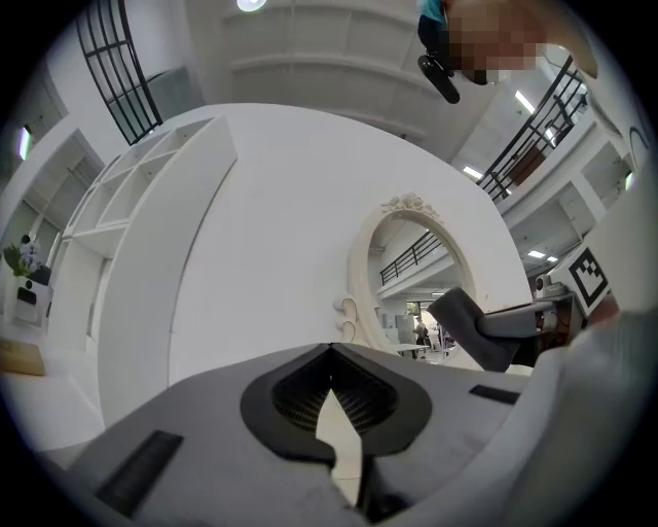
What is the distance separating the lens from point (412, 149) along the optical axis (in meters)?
0.948

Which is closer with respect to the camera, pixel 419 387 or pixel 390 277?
pixel 419 387

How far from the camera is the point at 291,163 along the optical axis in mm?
683

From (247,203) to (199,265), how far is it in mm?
297

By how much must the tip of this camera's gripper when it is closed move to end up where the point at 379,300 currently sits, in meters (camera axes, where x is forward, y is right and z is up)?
(0.363, 0.152, -0.063)

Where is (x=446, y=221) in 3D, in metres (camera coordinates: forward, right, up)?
(0.589, 0.527, 0.188)

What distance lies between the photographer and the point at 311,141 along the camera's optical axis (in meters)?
0.793

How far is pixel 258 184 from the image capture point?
0.605m

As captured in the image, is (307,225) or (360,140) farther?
(360,140)

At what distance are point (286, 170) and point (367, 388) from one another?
31.88 inches

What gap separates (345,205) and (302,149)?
48.4cm

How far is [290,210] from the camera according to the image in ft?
1.832

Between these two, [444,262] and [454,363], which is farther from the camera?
[444,262]

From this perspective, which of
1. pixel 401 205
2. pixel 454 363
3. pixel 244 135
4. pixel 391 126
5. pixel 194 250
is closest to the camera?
pixel 454 363

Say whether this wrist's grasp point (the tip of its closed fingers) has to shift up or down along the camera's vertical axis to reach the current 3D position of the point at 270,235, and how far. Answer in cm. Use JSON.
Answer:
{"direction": "up", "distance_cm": 15.1}

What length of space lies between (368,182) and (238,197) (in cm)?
58.2

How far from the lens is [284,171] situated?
25.65 inches

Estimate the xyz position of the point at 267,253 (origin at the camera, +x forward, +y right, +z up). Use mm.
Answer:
(483, -201, 32)

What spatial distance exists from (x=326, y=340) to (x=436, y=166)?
4.310 feet

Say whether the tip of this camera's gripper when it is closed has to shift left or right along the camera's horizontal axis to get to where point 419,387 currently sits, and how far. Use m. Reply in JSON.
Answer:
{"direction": "right", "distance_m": 0.029}

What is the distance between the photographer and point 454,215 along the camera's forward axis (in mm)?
652

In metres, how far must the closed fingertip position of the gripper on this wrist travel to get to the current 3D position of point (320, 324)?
0.335

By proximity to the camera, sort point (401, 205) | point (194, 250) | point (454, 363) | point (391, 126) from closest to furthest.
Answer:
1. point (454, 363)
2. point (194, 250)
3. point (401, 205)
4. point (391, 126)

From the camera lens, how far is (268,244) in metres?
0.496

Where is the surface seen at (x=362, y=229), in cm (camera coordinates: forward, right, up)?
(51.4, 11.2, 11.8)

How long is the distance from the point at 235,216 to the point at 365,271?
0.514 m

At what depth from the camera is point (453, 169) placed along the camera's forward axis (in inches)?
37.58
